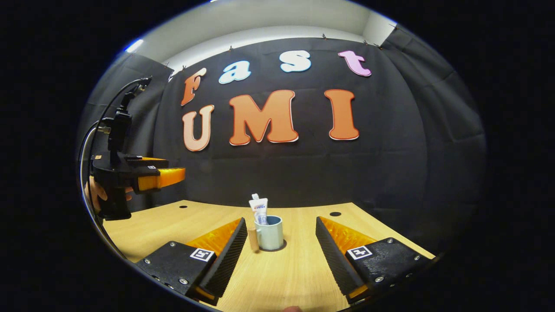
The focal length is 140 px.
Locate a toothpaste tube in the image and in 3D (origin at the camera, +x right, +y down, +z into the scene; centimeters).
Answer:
(259, 210), at (-5.4, 15.2, 34.6)

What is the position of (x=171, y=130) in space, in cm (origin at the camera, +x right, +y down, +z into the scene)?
(-87.1, -26.8, 83.8)

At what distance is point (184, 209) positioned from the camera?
2.105 ft

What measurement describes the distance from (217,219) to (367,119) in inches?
37.83

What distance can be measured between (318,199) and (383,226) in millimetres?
415

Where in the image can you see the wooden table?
(299, 268)

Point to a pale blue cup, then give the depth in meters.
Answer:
[271, 233], 0.328 meters

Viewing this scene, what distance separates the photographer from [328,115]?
0.65 metres

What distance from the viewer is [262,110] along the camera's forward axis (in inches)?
27.62

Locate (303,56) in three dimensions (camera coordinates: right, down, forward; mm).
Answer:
(152, -750, 633)

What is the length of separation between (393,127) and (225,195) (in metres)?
1.13

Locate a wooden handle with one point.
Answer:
(253, 239)

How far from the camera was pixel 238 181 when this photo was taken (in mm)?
782

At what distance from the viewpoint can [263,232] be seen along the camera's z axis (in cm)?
32.8

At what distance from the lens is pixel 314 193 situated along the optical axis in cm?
71.8

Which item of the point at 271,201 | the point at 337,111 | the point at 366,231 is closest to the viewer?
the point at 366,231

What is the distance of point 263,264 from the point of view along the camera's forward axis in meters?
0.25

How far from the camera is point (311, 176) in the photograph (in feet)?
2.33

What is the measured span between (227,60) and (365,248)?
1.21 meters

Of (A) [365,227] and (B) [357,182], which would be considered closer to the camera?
(A) [365,227]

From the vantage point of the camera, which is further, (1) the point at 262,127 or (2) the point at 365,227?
(1) the point at 262,127
